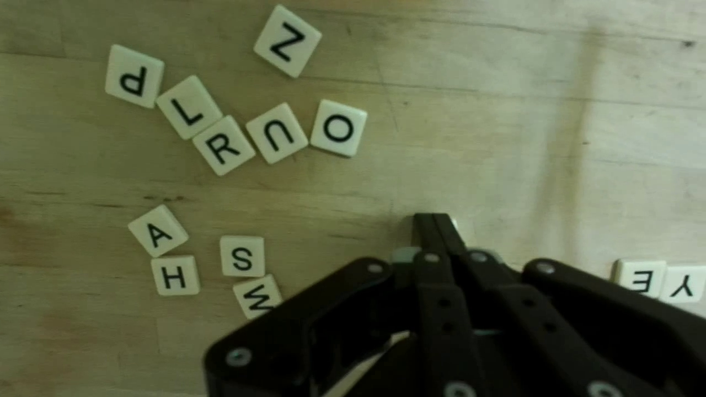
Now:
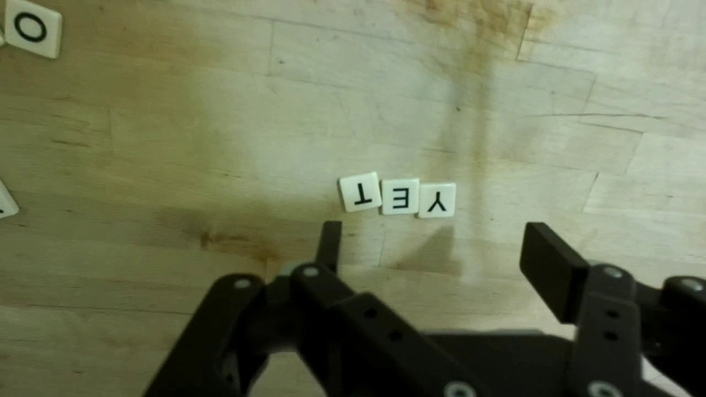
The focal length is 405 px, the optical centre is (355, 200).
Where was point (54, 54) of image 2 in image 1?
[354, 152]
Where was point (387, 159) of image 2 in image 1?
[685, 237]
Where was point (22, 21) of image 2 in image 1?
[331, 123]
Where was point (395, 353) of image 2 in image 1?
on the gripper
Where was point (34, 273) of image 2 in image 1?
hidden
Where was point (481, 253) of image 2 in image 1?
out of view
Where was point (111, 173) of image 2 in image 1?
hidden
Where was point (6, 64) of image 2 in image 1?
[301, 164]
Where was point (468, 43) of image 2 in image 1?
out of view
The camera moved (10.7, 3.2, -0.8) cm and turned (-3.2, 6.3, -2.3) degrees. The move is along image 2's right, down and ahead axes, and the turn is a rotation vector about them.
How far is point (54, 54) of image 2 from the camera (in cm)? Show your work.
In image 1: (354, 152)
Lens distortion: small
Without the rotation = (354, 152) rotated by (3.2, -6.3, 2.3) degrees = (312, 128)
Parallax in x = 312 − 54 = 258 px
Pixels from centre = 312 − 355 = -43 px
Depth = (focal length × move right − pixels from centre × move ahead) ÷ parallax = (405 × 10.7 − (-43) × (-0.8)) ÷ 258 = (4333.5 − 34.4) ÷ 258 = 4299.1 ÷ 258 = 16.7 cm
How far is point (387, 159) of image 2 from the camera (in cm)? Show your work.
In image 1: (685, 237)
Lens distortion: small
Without the rotation = (685, 237) rotated by (3.2, -6.3, 2.3) degrees = (614, 224)
Parallax in x = 614 − 387 = 227 px
Pixels from centre = 614 − 355 = 259 px
Depth = (focal length × move right − pixels from centre × move ahead) ÷ parallax = (405 × 10.7 − 259 × (-0.8)) ÷ 227 = (4333.5 − (-207.2)) ÷ 227 = 4540.7 ÷ 227 = 20.0 cm
